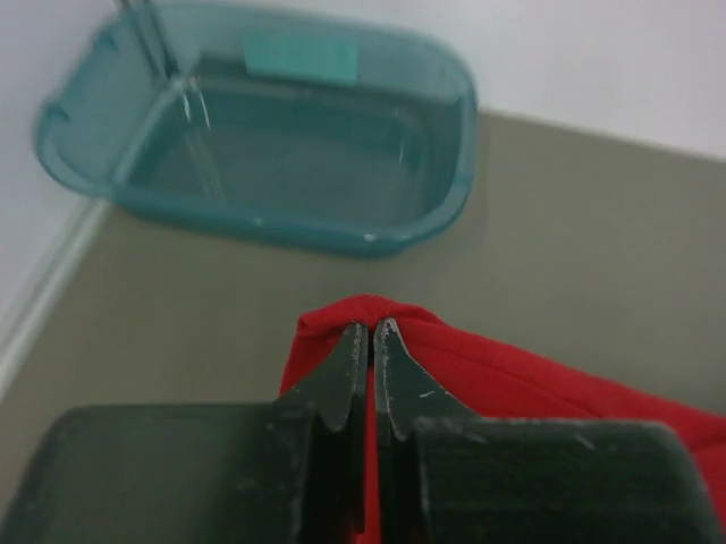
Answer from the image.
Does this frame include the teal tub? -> yes
